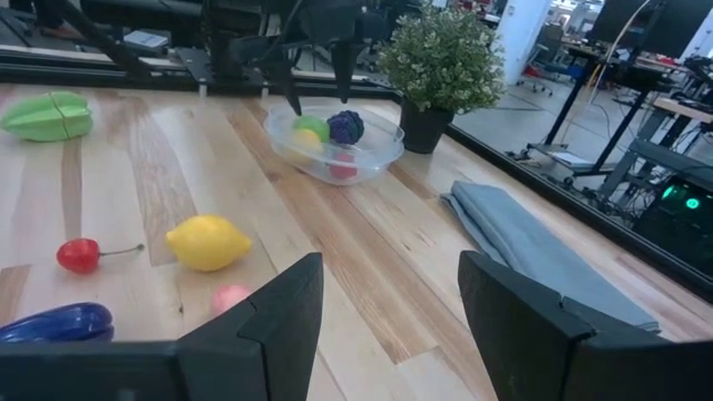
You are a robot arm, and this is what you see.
fingers to the lemon @ (208, 244) how far
Report lengths in meters.
Roughly 0.198 meters.
